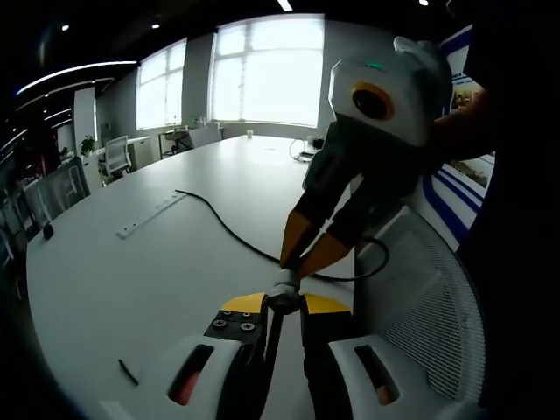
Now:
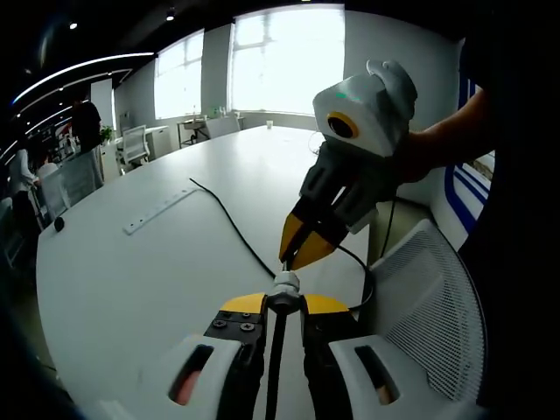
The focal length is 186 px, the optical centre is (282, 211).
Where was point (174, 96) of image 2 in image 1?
[155, 106]
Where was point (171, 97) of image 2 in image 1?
[153, 107]
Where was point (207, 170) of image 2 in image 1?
[195, 177]
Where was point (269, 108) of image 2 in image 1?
[249, 117]
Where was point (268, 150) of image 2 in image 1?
[251, 159]
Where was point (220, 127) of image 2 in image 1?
[202, 137]
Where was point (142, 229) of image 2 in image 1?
[135, 233]
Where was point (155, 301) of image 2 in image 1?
[156, 302]
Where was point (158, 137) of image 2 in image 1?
[140, 148]
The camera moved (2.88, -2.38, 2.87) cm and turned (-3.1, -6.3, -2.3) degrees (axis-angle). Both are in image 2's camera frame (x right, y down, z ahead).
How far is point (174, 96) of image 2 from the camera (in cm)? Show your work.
In image 1: (155, 106)
Lens distortion: too large to triangulate
Depth ≈ 306.6 cm
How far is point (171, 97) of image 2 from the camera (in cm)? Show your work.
In image 1: (153, 107)
Lens distortion: too large to triangulate
Depth ≈ 309.8 cm
